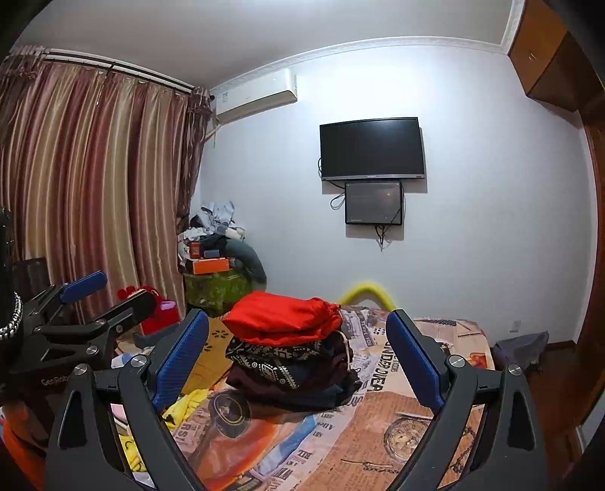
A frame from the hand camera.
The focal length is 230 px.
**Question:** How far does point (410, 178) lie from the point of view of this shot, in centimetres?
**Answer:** About 134.5 centimetres.

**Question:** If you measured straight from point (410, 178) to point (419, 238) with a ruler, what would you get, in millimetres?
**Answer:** About 406 millimetres apart.

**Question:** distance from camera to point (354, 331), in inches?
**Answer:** I'd estimate 32.2 inches.

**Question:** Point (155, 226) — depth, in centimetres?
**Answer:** Its depth is about 161.6 centimetres.

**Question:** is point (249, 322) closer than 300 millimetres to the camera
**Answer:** nope

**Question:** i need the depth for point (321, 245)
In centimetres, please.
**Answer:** Roughly 171.4 centimetres from the viewpoint.

